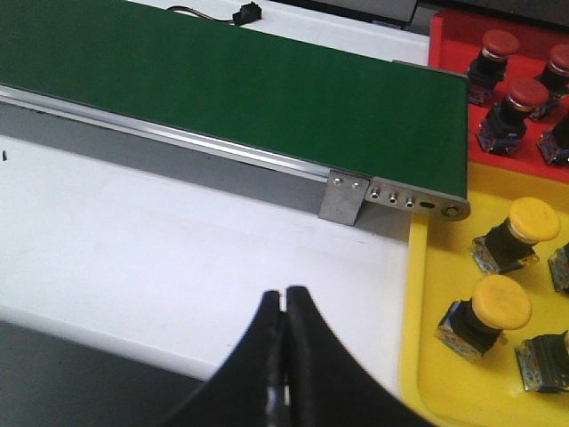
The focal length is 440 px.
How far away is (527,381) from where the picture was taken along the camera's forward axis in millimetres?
327

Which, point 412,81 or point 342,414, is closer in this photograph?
point 342,414

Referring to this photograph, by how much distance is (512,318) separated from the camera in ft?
0.923

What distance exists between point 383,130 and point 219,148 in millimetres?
141

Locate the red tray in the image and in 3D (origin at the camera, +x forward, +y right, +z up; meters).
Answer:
[444,41], at (0.574, 0.211, 0.210)

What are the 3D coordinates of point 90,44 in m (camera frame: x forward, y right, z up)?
(0.407, -0.176, 0.147)

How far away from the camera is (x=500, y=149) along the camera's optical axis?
17.83 inches

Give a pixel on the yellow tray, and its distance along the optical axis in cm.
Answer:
(428, 357), 33.7 cm

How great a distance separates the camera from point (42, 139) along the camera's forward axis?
43.0 centimetres

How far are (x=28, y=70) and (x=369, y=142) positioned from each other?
29.9 centimetres

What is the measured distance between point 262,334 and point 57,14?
0.452 meters

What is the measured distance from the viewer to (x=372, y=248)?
1.279ft

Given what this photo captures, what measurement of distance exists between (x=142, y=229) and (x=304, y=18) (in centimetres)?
36.9

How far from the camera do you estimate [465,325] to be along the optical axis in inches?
12.45

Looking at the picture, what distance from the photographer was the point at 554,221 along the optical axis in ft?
1.071

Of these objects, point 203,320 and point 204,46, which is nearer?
point 203,320

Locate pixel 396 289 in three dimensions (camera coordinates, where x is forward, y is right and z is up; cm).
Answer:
(36.9, 9.6, -7.2)

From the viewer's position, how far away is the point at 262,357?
0.080 m

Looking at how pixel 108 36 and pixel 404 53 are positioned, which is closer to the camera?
pixel 108 36
